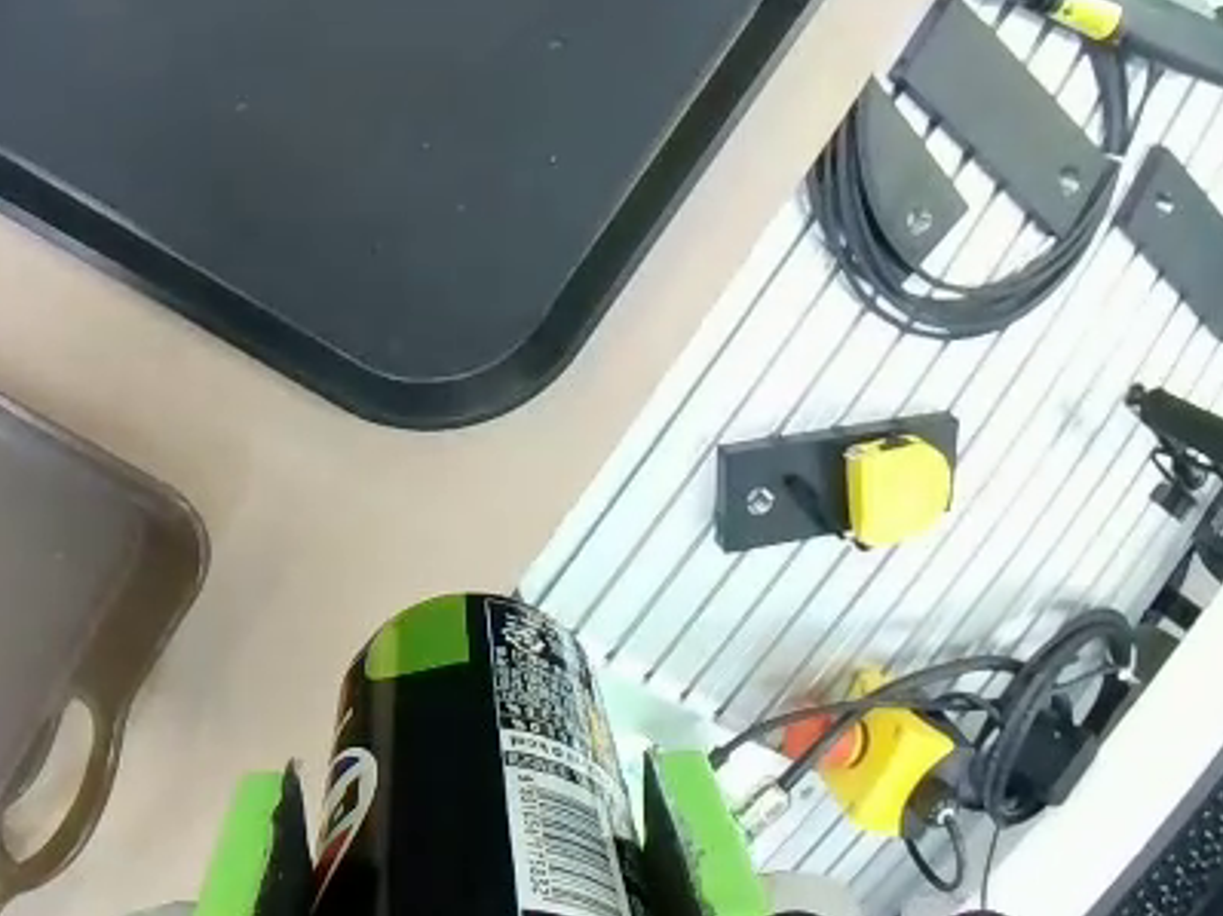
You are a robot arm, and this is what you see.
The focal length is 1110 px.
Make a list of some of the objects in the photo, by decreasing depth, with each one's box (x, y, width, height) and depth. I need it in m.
1. black metal plate: [714, 414, 245, 137], 0.593 m
2. black metal plate: [858, 80, 108, 190], 0.542 m

